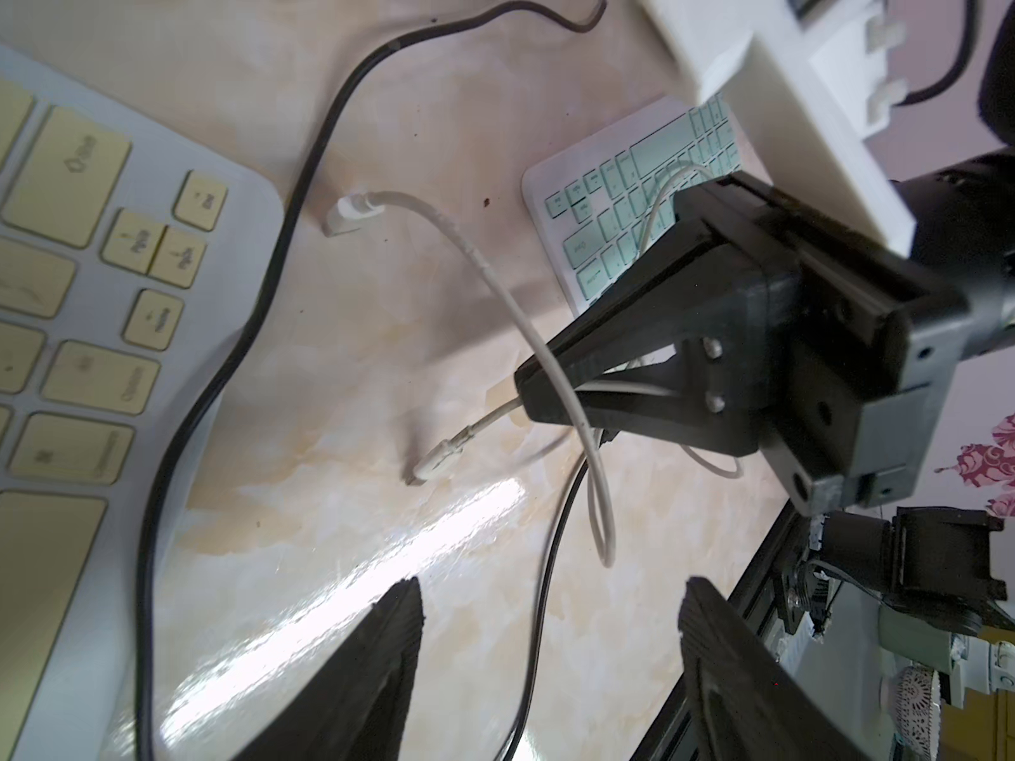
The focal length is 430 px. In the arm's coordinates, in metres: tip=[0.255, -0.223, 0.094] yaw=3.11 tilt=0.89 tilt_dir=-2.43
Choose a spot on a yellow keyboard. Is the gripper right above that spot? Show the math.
Yellow keyboard: pixel (103, 233)
Where the gripper would land: (392, 526)
Error right in the picture ≈ -0.080 m
Error up in the picture ≈ 0.083 m
Picture right, in the arm's axes = (cos(yaw), sin(yaw)) = (cos(3.11), sin(3.11)) = (-1.000, 0.032)
Picture up, in the arm's axes = (-sin(yaw), cos(yaw)) = (-0.032, -1.000)
Move = error right × picture right + error up × picture up = -0.080 × (-1.000, 0.032) + 0.083 × (-0.032, -1.000) = (0.077, -0.086) m
Target = tip + move = (0.255, -0.223) + (0.077, -0.086) = (0.332, -0.309) m
Length of the move = √(0.077² + (-0.086)²) = 0.115 m
Lined up (within 0.02 m)? 0.115 ≥ 0.02, so no
